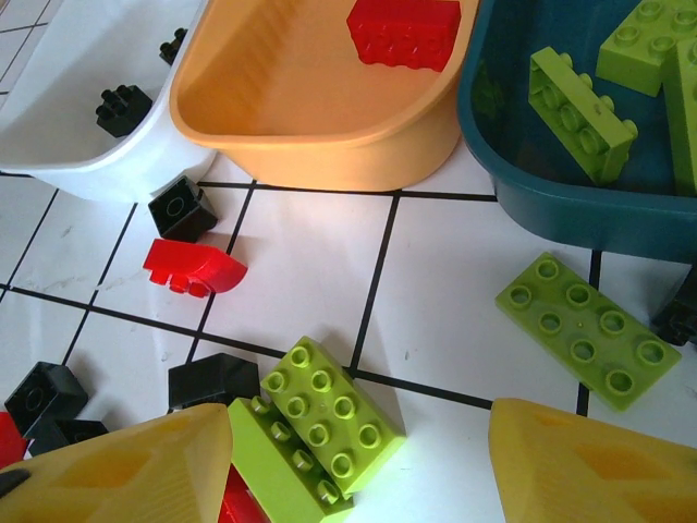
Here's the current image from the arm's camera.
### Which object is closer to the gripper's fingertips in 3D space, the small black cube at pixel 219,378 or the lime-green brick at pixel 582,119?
the small black cube

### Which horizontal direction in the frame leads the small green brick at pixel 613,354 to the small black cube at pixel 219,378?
left

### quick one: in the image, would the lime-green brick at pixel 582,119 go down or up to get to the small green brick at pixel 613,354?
down

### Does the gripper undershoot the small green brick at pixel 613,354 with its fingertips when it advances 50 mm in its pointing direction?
yes

